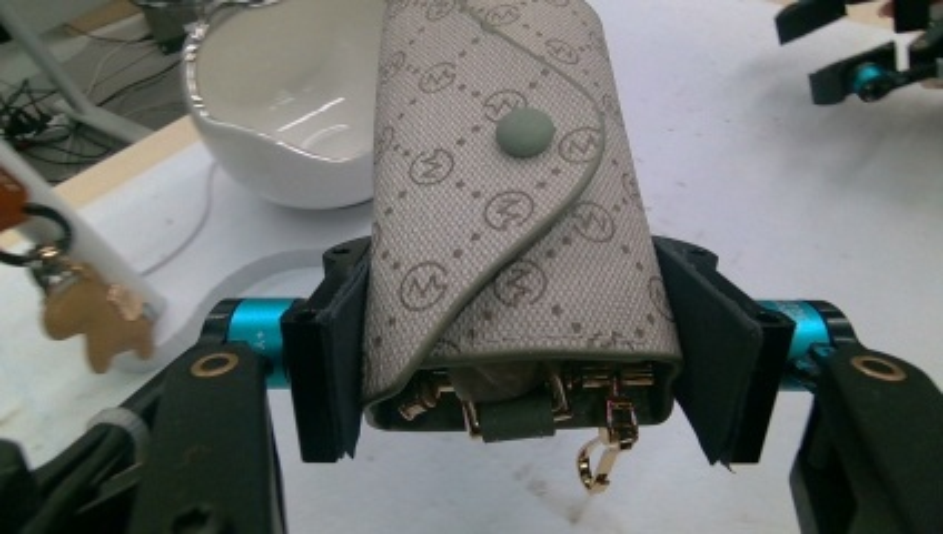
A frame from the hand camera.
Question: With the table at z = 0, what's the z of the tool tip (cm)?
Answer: about 12.2 cm

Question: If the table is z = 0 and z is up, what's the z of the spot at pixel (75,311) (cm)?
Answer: about 6.1 cm

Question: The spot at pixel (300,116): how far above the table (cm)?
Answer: about 4.1 cm

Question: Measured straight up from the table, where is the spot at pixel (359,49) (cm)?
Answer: about 6.6 cm

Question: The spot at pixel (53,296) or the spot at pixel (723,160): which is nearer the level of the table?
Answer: the spot at pixel (723,160)

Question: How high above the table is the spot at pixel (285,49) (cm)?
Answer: about 7.6 cm

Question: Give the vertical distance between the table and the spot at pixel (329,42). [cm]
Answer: about 6.9 cm

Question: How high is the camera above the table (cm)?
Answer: about 21.7 cm

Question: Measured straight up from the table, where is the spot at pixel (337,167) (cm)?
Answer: about 6.5 cm

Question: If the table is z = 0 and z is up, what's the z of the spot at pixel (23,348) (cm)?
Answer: about 0.0 cm

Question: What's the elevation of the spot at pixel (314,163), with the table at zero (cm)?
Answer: about 7.0 cm

